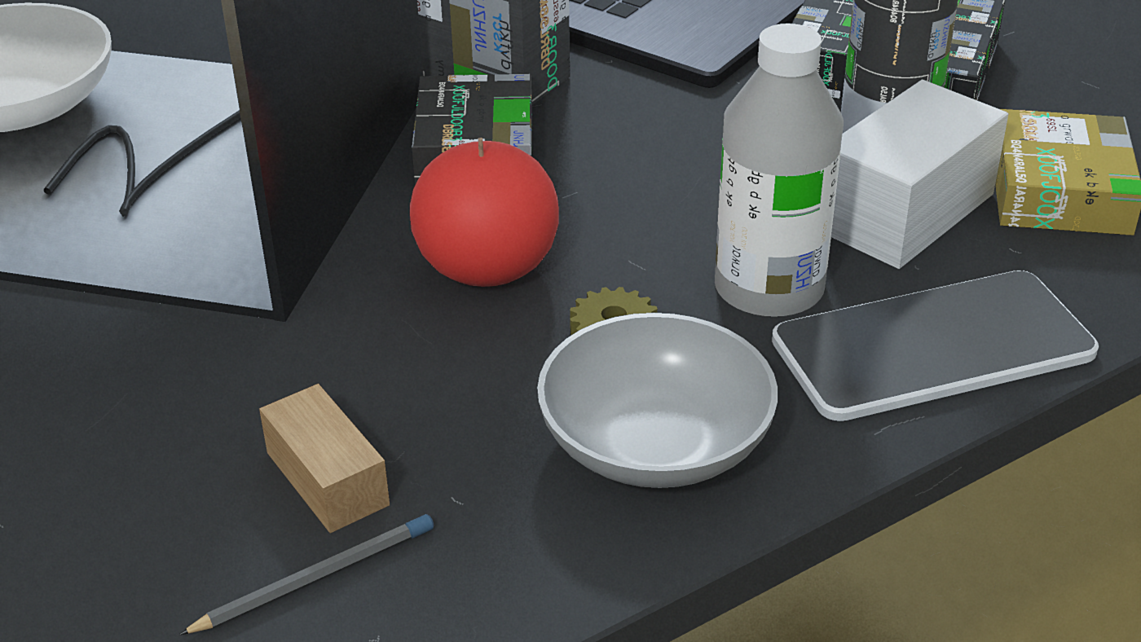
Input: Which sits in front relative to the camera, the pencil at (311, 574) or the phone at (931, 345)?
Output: pencil
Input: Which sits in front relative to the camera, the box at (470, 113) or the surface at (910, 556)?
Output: box at (470, 113)
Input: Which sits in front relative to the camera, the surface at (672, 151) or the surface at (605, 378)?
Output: surface at (605, 378)
